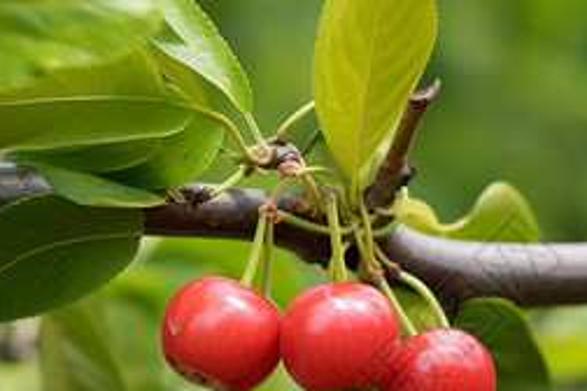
- please estimate depth for the cherry stem at [336, 240]
Measure in cm. Answer in JSON.
- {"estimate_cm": 28.2}
- How far are the cherry stem at [336, 240] and the cluster of red cherries at [408, 389] from each other, in cm? Answer in JSON.
- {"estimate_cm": 3.1}
- From the camera, how far is the cluster of red cherries at [408, 389], in cm? Answer in JSON.
- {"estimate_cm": 27.0}
